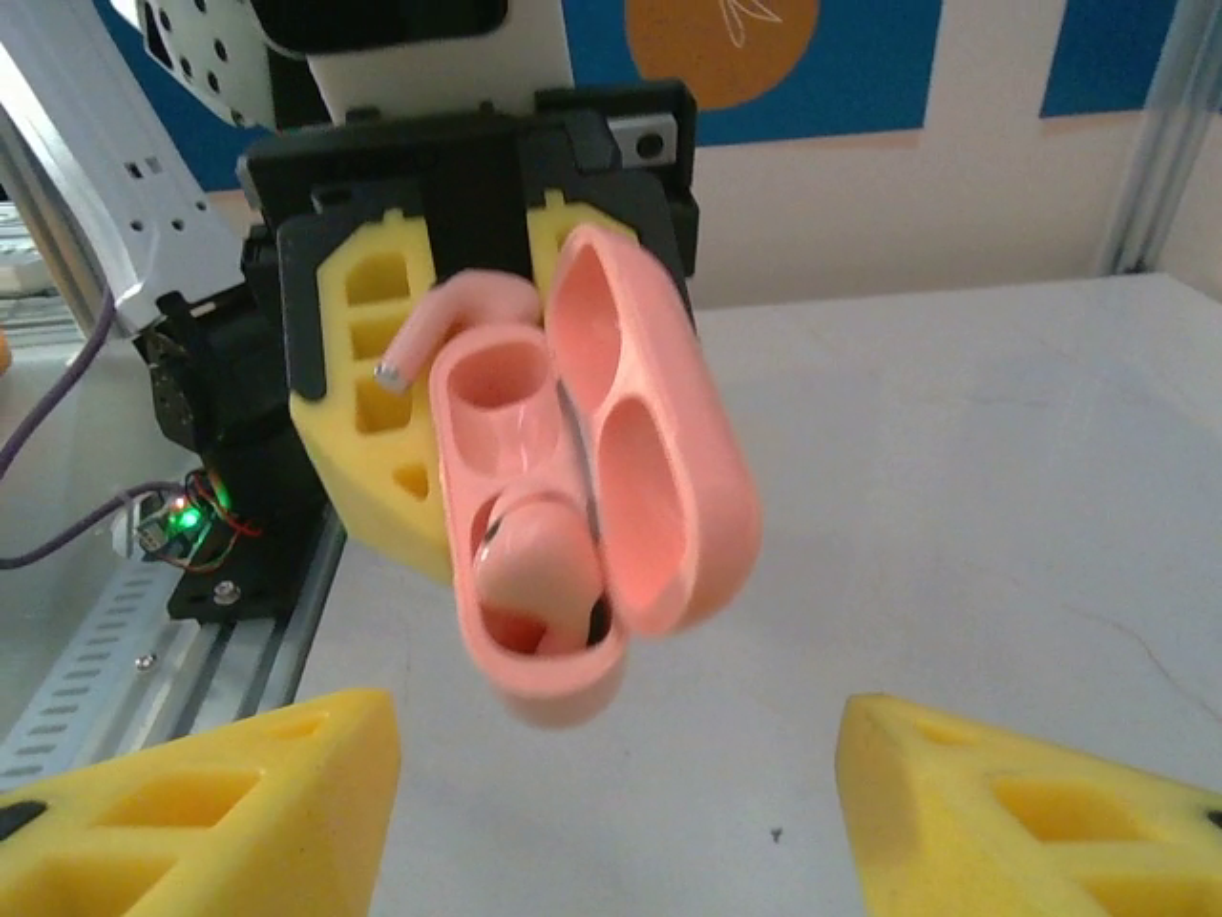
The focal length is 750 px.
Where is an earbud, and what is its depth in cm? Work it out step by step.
Pixel: (478, 297)
Edges: (382, 358), (528, 282)
Apparent size = sqrt((528 - 382)^2 + (358 - 282)^2) = 165 px
Real size ≈ 2.8 cm
Depth = focal length * real size / apparent size = 750 * 2.8 / 165 = 12.7 cm
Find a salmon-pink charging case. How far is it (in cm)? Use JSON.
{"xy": [646, 459], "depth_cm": 9.1}
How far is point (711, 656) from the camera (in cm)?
36.8
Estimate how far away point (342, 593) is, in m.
0.421
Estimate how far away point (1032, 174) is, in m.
0.711
